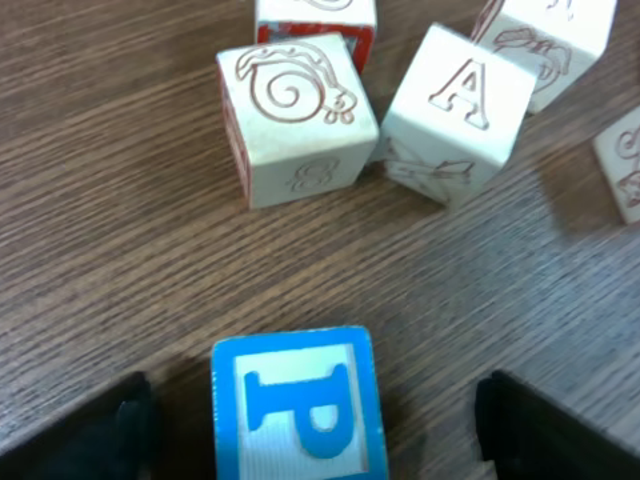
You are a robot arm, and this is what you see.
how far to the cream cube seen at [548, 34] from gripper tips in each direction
Right by 2.4 inches, up by 2.8 inches, forward by 2.3 inches.
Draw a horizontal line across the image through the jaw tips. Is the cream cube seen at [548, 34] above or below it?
Above.
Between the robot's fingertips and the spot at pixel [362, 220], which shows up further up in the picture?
The spot at pixel [362, 220].
